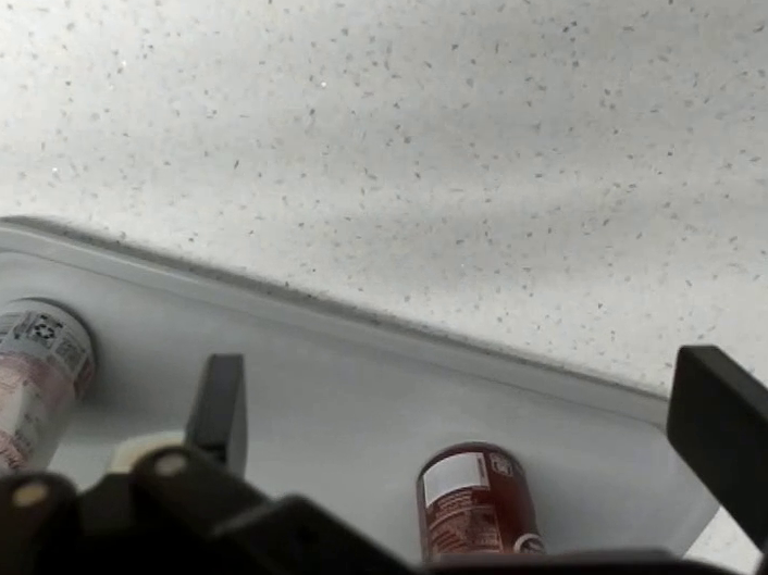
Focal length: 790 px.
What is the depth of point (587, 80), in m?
0.32
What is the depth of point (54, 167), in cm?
34.9
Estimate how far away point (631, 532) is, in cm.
43.1
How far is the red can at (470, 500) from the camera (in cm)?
37.8
